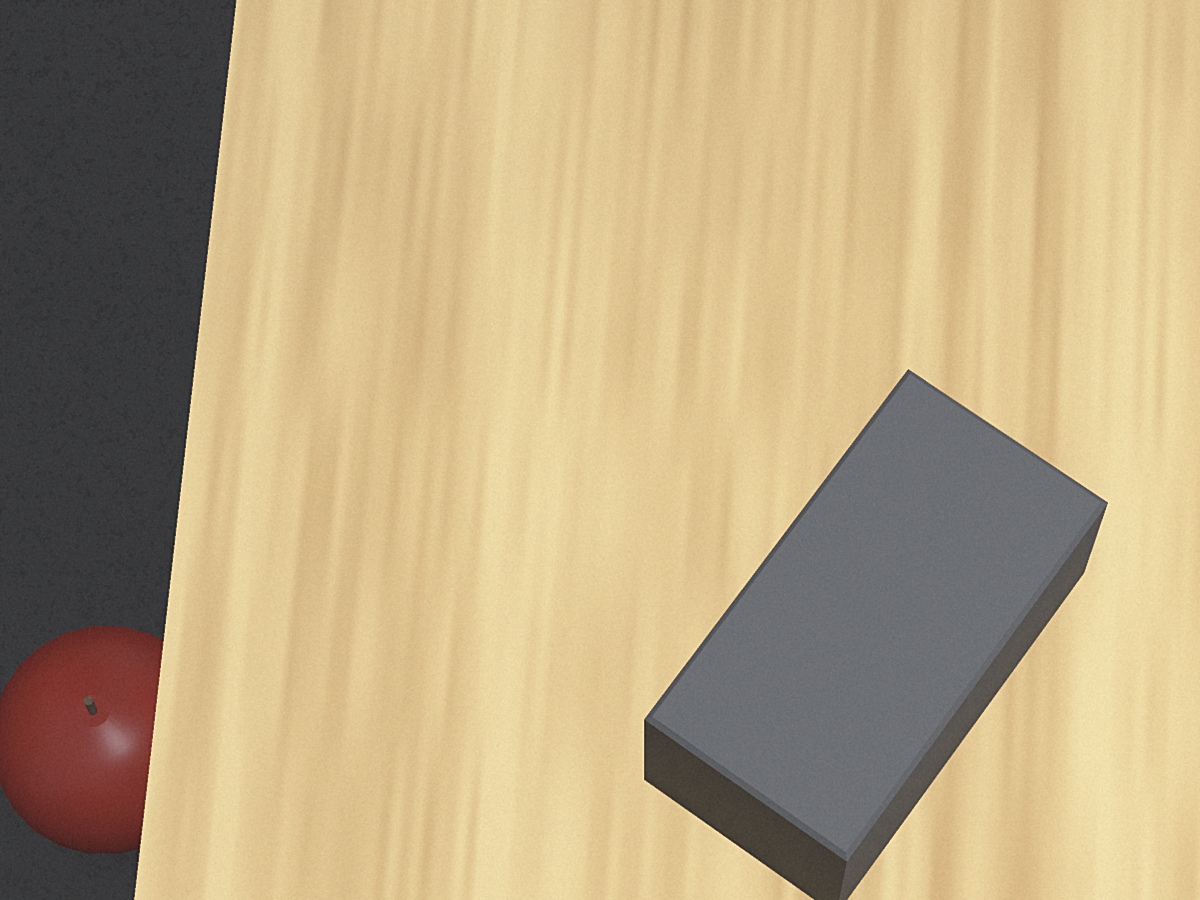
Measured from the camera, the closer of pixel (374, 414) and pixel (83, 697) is pixel (374, 414).
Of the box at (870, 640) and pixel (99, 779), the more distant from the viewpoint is pixel (99, 779).
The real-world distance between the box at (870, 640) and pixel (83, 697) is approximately 0.571 m.
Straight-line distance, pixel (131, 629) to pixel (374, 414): 0.530 m.
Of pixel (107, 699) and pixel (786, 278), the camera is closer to pixel (786, 278).
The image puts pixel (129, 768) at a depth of 1.088 m.
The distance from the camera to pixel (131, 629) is 1.115 m.
